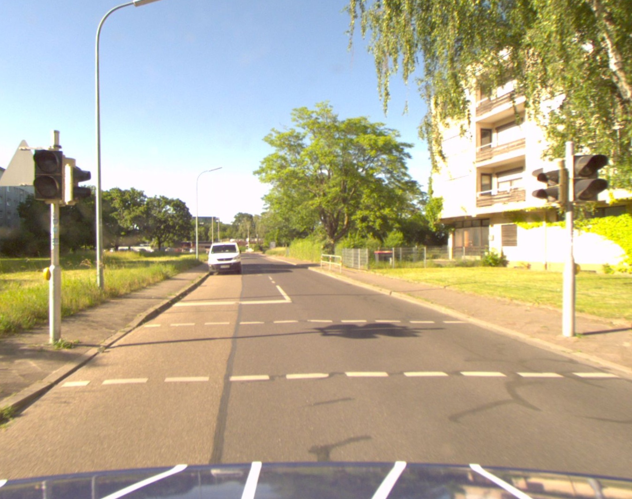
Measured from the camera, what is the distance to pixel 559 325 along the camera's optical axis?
30.8 ft

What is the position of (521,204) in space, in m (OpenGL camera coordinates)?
(10.69, 2.39, -24.59)

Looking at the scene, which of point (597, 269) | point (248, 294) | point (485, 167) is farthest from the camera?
point (485, 167)

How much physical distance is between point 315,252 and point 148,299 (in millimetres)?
28809

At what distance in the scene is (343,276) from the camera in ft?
75.5

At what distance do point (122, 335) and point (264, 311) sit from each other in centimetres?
399

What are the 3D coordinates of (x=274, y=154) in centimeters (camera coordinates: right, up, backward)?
(-405, 848, -3792)

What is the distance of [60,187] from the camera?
20.3 feet

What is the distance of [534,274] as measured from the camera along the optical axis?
2176 cm

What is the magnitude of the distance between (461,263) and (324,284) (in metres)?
10.4

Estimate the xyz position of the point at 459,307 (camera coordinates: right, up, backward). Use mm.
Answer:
(3725, -1545, -12096)

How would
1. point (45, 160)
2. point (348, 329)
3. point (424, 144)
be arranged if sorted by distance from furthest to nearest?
1. point (424, 144)
2. point (348, 329)
3. point (45, 160)

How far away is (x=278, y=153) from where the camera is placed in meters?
41.8

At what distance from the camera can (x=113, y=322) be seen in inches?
344

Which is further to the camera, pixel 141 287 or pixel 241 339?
pixel 141 287

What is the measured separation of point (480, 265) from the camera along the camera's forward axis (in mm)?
27041

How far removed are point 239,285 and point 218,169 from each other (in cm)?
2337

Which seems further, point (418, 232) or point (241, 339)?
point (418, 232)

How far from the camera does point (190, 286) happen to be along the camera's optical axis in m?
16.8

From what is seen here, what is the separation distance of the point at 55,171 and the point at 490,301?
11203 millimetres

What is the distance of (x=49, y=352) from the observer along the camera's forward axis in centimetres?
597

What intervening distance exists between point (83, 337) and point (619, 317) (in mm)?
10548

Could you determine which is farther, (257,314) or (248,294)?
(248,294)
